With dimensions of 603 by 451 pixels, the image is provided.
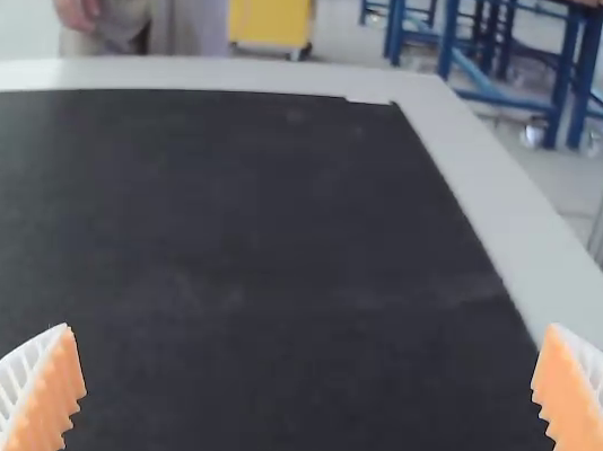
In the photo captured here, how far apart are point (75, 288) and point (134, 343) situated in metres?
0.08

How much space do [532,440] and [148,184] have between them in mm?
427

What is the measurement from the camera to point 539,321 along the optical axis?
0.45m

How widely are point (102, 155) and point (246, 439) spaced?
426 millimetres

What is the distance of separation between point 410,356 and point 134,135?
45.2 centimetres

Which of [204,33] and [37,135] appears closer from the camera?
[37,135]

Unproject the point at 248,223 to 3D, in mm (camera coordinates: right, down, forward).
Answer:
(-46, -2, 545)

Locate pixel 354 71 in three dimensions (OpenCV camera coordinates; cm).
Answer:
(9.2, -27.1, 106.0)

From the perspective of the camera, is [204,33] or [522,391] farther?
[204,33]

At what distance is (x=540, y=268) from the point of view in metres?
0.52

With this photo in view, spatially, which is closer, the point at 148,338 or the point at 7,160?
the point at 148,338

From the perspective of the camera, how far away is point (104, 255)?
480mm

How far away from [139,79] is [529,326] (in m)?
0.71

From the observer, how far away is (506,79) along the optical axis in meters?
3.65

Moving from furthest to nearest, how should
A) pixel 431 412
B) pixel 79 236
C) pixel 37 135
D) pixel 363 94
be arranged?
pixel 363 94, pixel 37 135, pixel 79 236, pixel 431 412

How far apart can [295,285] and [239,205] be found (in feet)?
0.44

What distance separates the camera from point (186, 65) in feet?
3.32

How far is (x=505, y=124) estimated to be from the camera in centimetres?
314.5

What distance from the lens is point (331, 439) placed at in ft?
1.10

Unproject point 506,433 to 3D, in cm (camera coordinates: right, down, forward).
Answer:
(12.6, 12.7, 34.4)

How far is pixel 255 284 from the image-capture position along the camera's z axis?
465 millimetres

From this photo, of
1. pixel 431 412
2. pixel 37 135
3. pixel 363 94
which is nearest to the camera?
pixel 431 412

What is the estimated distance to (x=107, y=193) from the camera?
22.65 inches
